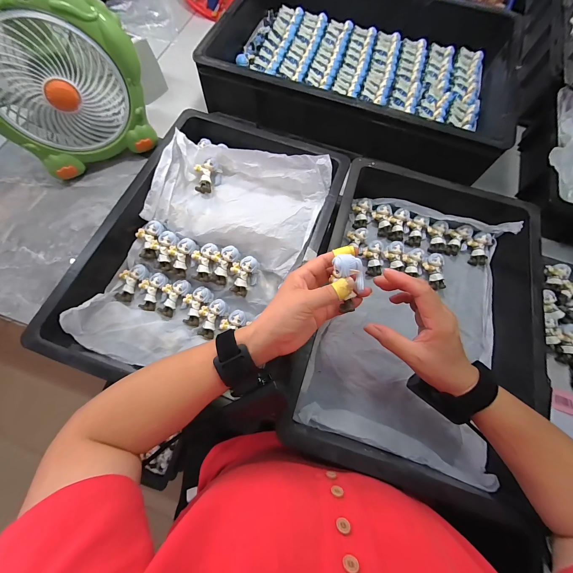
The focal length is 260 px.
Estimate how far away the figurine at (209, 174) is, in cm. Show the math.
Edges: (209, 158), (209, 194)
True size ≈ 6.0 cm
Size in pixels = 194 − 158 = 36 px
Distance from the camera = focal length × true size ÷ size in pixels = 260 × 6.0 ÷ 36 = 43.3 cm
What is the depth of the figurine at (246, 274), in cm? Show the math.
Edges: (250, 256), (242, 296)
True size ≈ 6.5 cm
Size in pixels = √((250 − 242)² + (296 − 256)²) = 41 px
Distance from the camera = focal length × true size ÷ size in pixels = 260 × 6.5 ÷ 41 = 41.2 cm
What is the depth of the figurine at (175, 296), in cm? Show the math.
Edges: (186, 280), (162, 315)
True size ≈ 6.8 cm
Size in pixels = √((186 − 162)² + (315 − 280)²) = 42 px
Distance from the camera = focal length × true size ÷ size in pixels = 260 × 6.8 ÷ 42 = 42.1 cm
